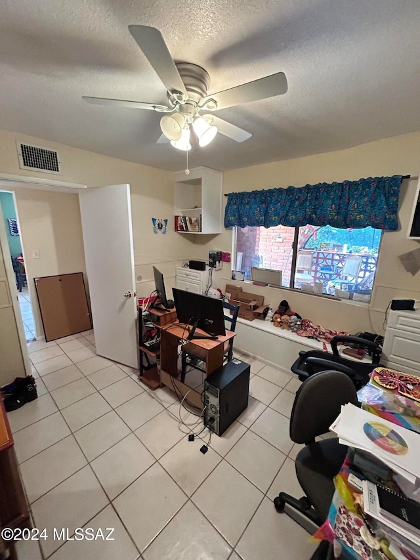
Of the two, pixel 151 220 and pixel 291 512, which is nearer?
pixel 291 512

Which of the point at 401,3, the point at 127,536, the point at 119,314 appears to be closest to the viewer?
the point at 401,3

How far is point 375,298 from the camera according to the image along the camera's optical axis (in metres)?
2.25

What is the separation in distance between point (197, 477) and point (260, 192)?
9.85 ft

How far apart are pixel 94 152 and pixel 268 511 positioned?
3.61 metres

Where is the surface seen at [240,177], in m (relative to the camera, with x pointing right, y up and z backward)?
(0.44, 1.48, -3.14)

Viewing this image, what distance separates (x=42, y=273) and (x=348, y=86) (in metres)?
3.95

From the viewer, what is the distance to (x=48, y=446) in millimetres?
1691

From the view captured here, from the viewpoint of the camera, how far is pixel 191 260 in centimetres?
370

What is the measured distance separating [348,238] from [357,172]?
0.68 meters

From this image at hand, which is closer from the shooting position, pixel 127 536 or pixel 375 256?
pixel 127 536

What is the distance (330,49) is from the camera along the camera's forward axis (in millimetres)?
1049

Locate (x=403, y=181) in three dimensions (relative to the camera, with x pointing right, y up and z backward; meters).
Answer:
(1.78, 0.90, -2.00)

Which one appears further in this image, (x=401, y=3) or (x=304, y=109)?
(x=304, y=109)

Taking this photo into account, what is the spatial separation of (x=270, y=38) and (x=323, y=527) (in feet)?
6.31

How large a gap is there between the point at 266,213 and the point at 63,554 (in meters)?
3.30

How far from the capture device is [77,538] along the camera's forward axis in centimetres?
121

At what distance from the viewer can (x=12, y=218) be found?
5551 millimetres

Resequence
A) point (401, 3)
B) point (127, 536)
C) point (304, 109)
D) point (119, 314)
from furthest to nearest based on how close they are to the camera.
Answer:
point (119, 314) > point (304, 109) > point (127, 536) > point (401, 3)

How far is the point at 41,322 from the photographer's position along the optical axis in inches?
127

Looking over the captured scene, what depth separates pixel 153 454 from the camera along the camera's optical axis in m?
1.65

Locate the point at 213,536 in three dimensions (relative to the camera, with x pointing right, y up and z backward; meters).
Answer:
(0.02, -1.44, -1.22)

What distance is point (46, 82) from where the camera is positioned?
1311 millimetres
